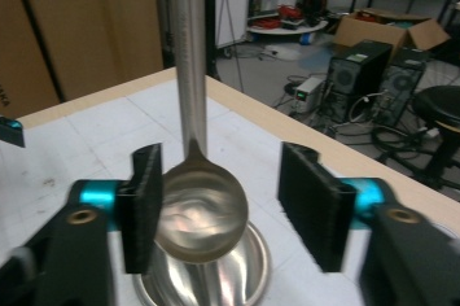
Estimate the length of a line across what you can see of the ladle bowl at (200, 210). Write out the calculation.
True size ≈ 7.0 cm
Edge pixels: (168, 251), (229, 172)
Size in pixels = √((229 - 168)² + (251 - 172)²) = 100 px
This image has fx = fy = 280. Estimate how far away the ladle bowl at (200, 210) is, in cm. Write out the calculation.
Distance = focal length · true size / size in pixels = 280 · 7.0 / 100 = 19.6 cm
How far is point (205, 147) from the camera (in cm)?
20.8
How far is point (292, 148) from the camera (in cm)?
9.8
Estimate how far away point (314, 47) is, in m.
2.532
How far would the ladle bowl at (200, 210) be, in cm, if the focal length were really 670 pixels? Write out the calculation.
Distance = focal length · true size / size in pixels = 670 · 7.0 / 100 = 46.9 cm
